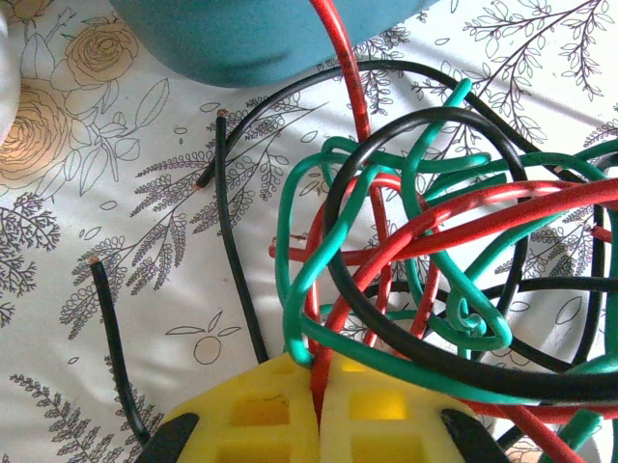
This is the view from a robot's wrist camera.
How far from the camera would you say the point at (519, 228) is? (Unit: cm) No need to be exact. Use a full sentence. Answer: Along the camera's viewing axis, the point at (519, 228) is 8 cm out.
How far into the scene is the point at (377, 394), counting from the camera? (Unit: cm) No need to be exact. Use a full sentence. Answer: The z-distance from the camera to the point at (377, 394) is 7 cm.
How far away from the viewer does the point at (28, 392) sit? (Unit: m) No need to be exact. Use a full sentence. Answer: From where the picture was taken, the point at (28, 392) is about 0.11 m away.
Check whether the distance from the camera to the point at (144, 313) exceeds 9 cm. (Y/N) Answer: Y.
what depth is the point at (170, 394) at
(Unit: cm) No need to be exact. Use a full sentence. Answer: In camera coordinates, the point at (170, 394) has a depth of 11 cm.
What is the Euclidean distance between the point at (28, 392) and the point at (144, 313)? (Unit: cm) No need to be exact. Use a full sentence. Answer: The actual distance between the point at (28, 392) and the point at (144, 313) is close to 4 cm.
